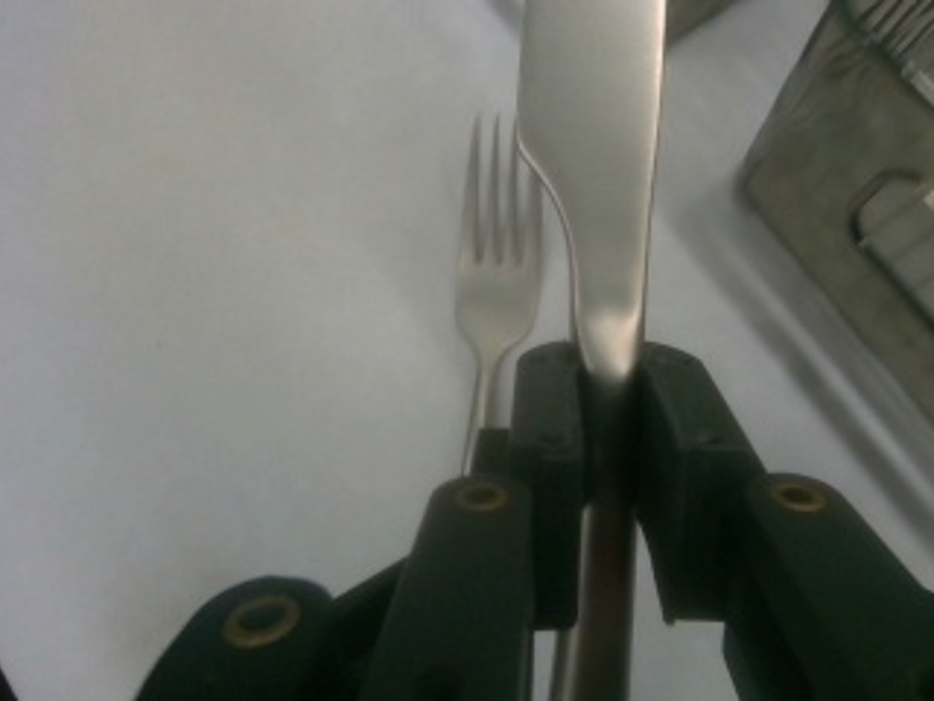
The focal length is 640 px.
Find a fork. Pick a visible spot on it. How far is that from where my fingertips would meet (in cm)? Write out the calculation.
Where the fingertips would meet: at (598, 387), depth ≈ 11.2 cm
Fork: at (500, 246), depth ≈ 19.0 cm
Forward = object depth - fingertip depth = 19.0 - 11.2 = 7.8 cm
Right of the fingertips ≈ -2.3 cm
Down from the fingertips ≈ -3.8 cm
Straight-line distance = √(forward² + right² + down²) = √(7.8² + (-2.3)² + (-3.8)²) = 9.0 cm
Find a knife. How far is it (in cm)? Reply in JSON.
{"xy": [593, 42], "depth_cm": 8.0}
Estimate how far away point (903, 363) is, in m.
0.171
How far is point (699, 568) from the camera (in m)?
0.071
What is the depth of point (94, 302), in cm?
18.7
